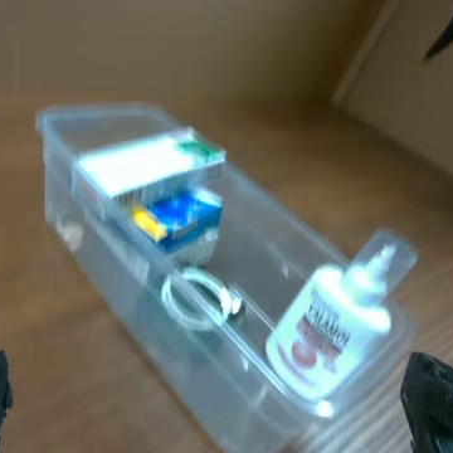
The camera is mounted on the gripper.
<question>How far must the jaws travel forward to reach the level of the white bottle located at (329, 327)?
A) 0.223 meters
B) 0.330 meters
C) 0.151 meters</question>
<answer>C</answer>
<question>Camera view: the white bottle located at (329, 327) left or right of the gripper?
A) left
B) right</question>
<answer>B</answer>
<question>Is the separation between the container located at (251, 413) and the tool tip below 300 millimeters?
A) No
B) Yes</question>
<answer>B</answer>
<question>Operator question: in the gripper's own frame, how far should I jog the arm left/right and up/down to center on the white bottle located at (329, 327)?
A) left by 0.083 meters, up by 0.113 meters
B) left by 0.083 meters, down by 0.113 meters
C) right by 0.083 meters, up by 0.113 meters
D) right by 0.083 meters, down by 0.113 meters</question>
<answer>D</answer>
